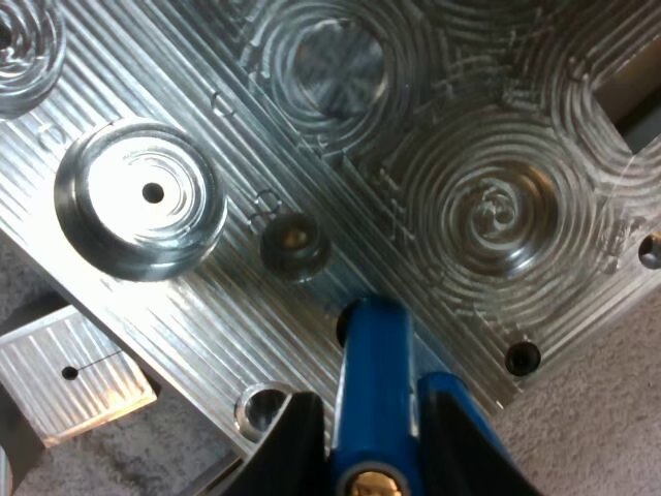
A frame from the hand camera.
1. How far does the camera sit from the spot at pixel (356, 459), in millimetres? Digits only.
91
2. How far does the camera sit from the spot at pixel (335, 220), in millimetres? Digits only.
162
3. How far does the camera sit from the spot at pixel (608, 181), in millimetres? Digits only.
167
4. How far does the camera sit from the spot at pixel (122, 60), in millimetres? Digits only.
147
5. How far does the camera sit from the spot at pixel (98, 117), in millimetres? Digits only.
150
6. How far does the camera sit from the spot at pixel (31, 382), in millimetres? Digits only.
194
